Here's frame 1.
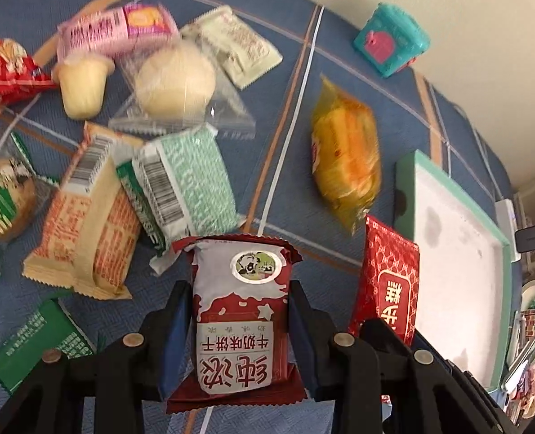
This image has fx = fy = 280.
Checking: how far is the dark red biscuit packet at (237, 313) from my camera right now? 10 cm.
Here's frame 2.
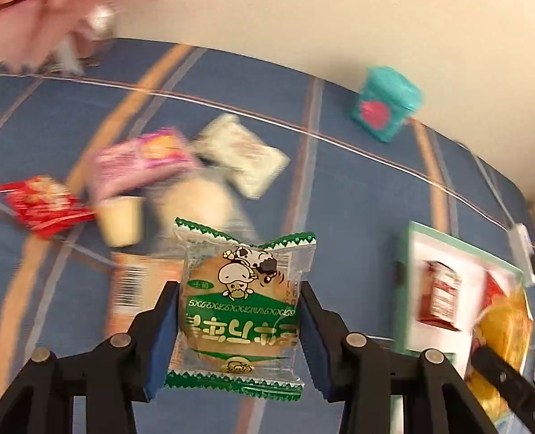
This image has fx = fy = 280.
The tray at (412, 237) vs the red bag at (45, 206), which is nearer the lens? The red bag.
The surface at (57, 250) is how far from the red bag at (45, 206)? 5 cm.
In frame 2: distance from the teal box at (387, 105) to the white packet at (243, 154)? 22 cm.
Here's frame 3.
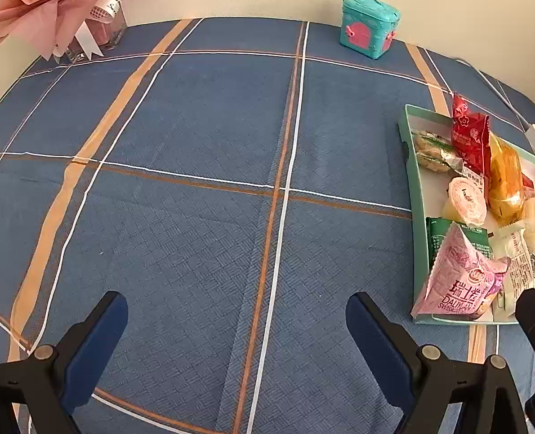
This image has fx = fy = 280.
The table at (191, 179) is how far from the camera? 26 cm.
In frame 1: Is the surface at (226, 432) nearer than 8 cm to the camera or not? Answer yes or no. No.
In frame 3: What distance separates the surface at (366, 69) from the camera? 35 cm.
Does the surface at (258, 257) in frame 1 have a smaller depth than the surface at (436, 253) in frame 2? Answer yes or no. Yes.
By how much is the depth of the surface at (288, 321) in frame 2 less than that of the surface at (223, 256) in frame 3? 12 cm.
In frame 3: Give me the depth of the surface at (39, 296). 19 cm.
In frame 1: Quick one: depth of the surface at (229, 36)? 21 cm.
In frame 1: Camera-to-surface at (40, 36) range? 15 cm.
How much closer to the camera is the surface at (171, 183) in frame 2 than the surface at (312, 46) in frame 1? 4 cm.
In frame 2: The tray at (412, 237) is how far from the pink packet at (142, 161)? 28 cm.
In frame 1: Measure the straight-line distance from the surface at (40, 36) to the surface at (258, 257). 29 cm.
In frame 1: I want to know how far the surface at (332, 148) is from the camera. 19 cm.
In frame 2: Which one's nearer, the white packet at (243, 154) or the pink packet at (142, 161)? The pink packet.
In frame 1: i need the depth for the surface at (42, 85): 13 cm.
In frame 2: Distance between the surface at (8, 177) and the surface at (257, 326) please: 33 cm.
